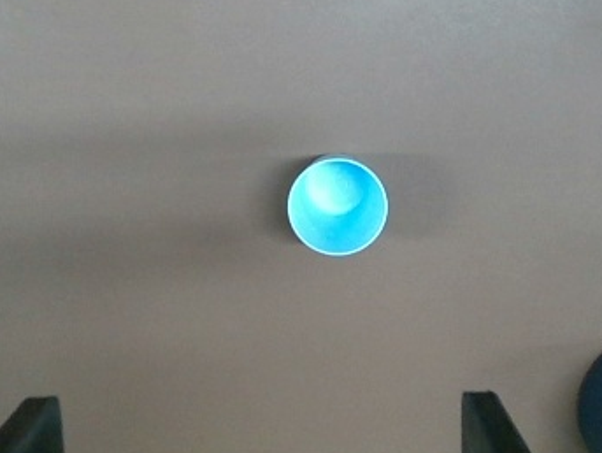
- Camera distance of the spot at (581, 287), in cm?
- about 62.1 cm
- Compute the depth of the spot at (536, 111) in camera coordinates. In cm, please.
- about 57.8 cm
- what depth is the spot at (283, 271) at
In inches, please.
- about 24.7 in
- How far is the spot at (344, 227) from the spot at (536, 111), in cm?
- about 19.4 cm
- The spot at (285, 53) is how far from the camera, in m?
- about 0.574 m
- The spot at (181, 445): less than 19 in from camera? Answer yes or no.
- no
